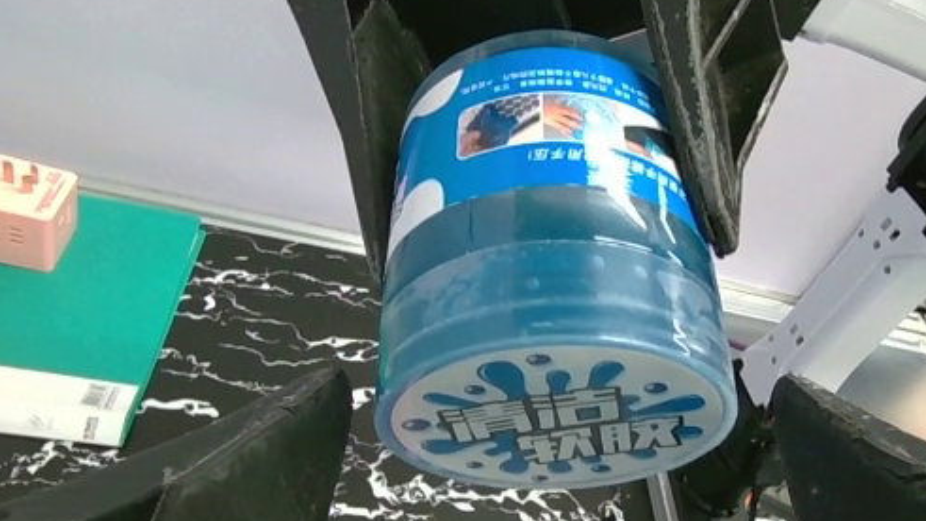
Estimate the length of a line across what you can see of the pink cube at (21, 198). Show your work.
True span ~ 8.2 cm
Endpoints: (8, 265), (29, 162)
Span in pixels = sqrt((29 - 8)**2 + (265 - 162)**2) = 105 px
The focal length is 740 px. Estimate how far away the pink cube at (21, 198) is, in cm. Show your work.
Depth = focal length * true span / span in pixels = 740 * 8.2 / 105 = 57.8 cm
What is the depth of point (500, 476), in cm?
14.8
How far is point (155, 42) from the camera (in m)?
0.640
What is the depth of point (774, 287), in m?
0.977
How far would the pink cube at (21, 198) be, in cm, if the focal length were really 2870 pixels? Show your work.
Depth = focal length * true span / span in pixels = 2870 * 8.2 / 105 = 224.1 cm
